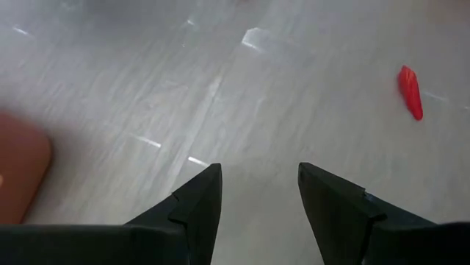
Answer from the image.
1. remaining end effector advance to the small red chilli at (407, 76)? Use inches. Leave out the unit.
6.3
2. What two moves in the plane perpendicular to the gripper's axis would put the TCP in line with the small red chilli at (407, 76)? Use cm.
17.0 right, then 2.8 up
